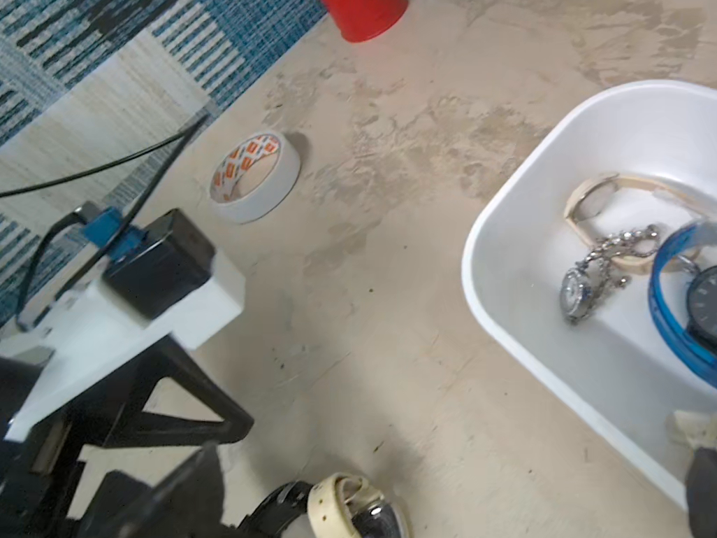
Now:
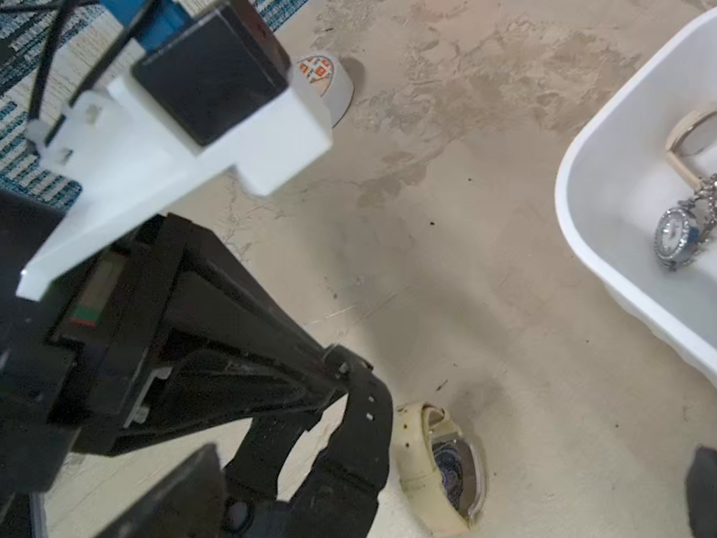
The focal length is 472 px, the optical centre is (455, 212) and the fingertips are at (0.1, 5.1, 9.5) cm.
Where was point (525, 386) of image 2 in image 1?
[452, 440]
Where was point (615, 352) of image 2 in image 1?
[529, 402]
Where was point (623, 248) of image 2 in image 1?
[528, 309]
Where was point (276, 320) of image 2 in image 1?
[222, 408]
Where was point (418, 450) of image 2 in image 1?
[335, 521]
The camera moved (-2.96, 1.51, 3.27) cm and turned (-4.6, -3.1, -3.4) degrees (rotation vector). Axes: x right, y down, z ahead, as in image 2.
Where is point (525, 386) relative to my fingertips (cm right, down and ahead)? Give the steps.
Match in image 1: (452, 440)
Lens distortion: small
Corrected for the turn = (452, 440) rotated by (4.6, 3.1, 3.4) degrees = (465, 395)
Parallax in x = 465 - 525 = -60 px
Pixels from centre = 465 - 455 = 10 px
Depth = (focal length × move right - pixels from centre × move ahead) / parallax = (472 × (-2.96) - 10 × 3.27) / (-60) = (-1397.12 - 32.7) / (-60) = -1429.82 / (-60) = 23.8 cm
Right of the camera ≈ 3.5 cm
Down from the camera ≈ 8.2 cm
Offset = (right, down, depth) - fingertips = (3.5, 8.2, 23.8) - (0.1, 5.1, 9.5) = (3.4, 3.1, 14.3) cm
Between the fingers? no
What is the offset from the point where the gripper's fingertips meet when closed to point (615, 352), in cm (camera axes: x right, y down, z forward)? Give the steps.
Match in image 1: (529, 402)
Lens distortion: small
Corrected for the turn = (529, 402) rotated by (4.6, 3.1, 3.4) degrees = (543, 365)
Parallax in x = 543 - 615 = -72 px
Pixels from centre = 543 - 455 = 88 px
Depth = (focal length × move right - pixels from centre × move ahead) / parallax = (472 × (-2.96) - 88 × 3.27) / (-72) = (-1397.12 - 287.76) / (-72) = -1684.88 / (-72) = 23.4 cm
Right of the camera ≈ 8.0 cm
Down from the camera ≈ 6.5 cm
Offset = (right, down, depth) - fingertips = (8.0, 6.5, 23.4) - (0.1, 5.1, 9.5) = (7.9, 1.4, 13.9) cm
Between the fingers? no
